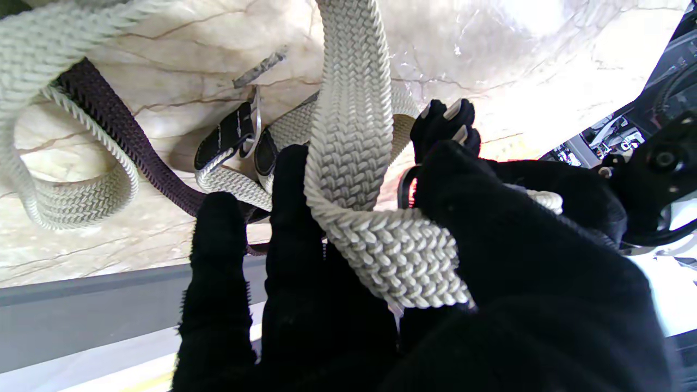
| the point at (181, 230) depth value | 35 cm |
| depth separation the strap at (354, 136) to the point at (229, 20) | 7 cm |
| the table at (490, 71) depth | 33 cm |
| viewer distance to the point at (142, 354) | 33 cm |
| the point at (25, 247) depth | 26 cm |
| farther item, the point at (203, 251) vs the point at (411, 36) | the point at (411, 36) |
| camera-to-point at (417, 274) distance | 9 cm |
